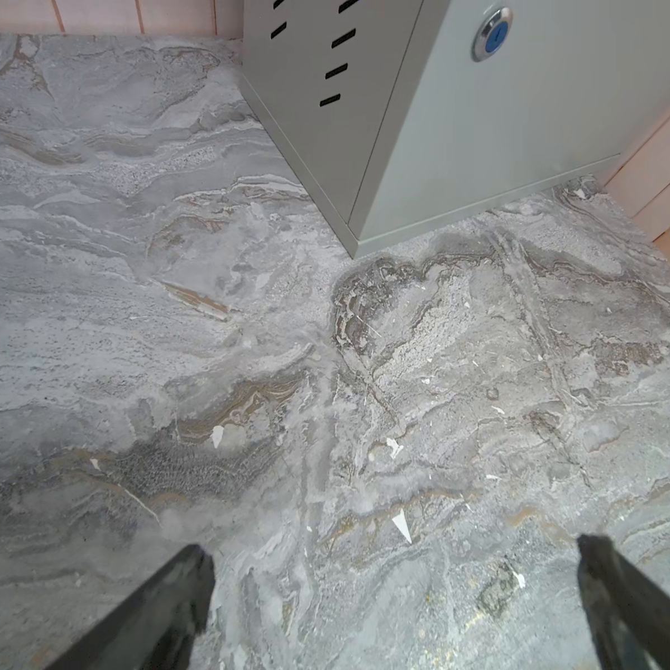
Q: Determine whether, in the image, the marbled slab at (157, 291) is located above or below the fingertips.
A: above
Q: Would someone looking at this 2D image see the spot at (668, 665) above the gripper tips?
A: no
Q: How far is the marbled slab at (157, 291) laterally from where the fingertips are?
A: 16.0 centimetres to the left
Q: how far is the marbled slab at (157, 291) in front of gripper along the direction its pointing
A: 19.1 centimetres
